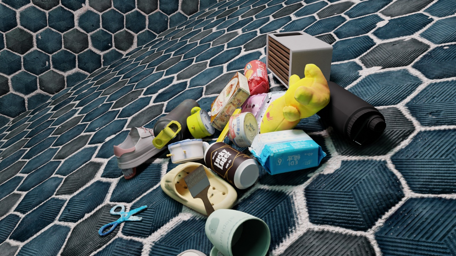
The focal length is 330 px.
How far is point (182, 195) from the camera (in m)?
0.723
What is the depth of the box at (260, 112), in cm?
92.4
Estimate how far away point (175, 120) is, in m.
0.963
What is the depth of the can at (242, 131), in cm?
80.5
